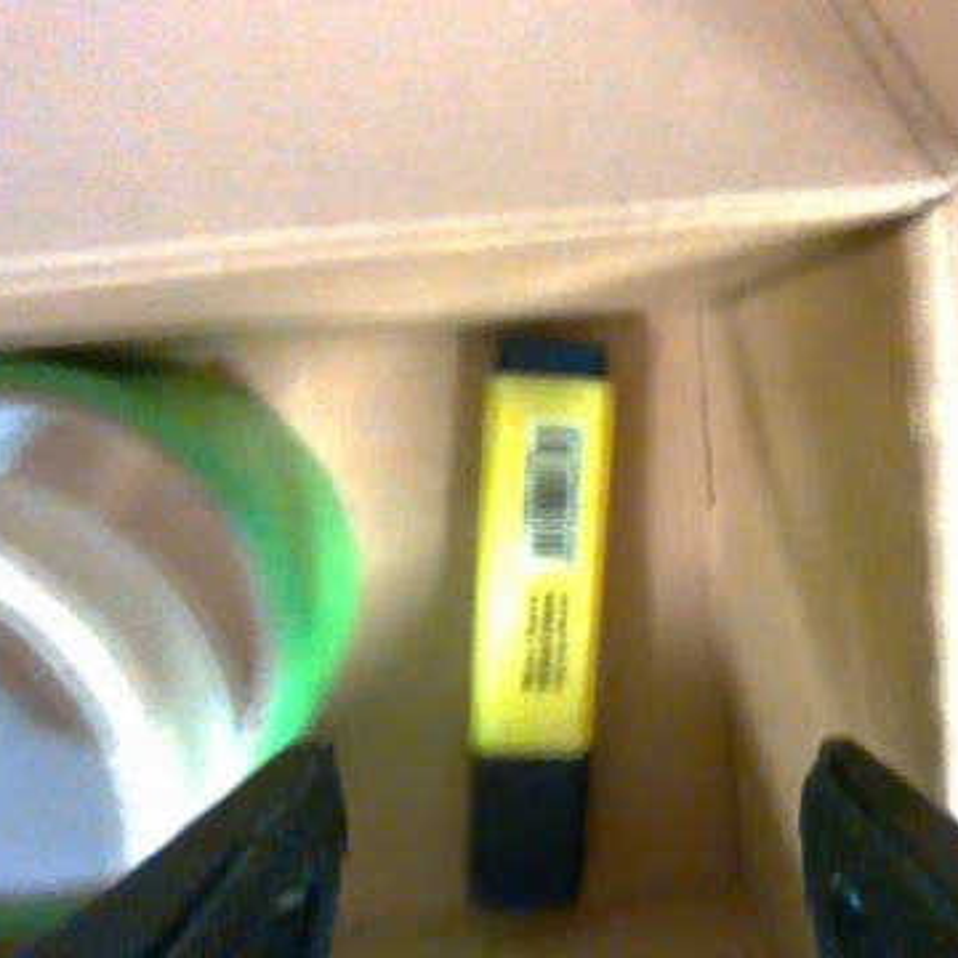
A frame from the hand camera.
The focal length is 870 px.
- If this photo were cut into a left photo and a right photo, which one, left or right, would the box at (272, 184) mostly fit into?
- left
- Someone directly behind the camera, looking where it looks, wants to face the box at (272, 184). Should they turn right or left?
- left
